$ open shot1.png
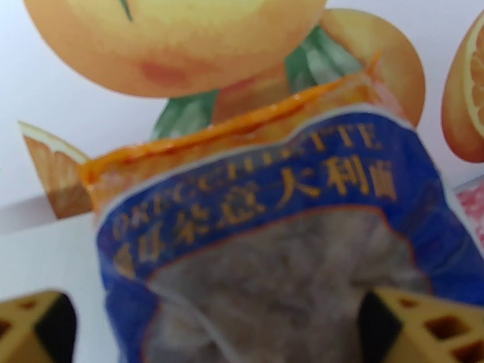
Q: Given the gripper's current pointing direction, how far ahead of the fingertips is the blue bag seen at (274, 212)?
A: 40 millimetres
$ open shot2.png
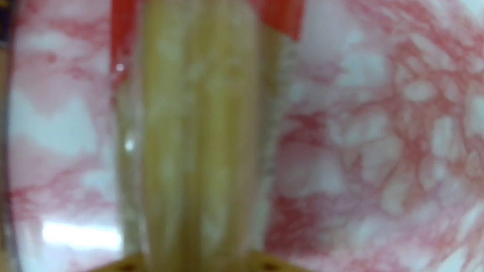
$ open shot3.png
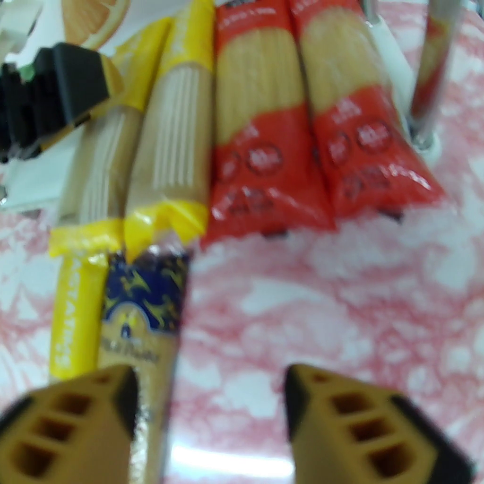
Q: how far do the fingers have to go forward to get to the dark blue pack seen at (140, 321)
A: 134 millimetres
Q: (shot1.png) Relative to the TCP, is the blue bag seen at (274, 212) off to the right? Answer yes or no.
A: yes
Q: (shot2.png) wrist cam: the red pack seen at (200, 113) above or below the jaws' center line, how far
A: up by 55 millimetres
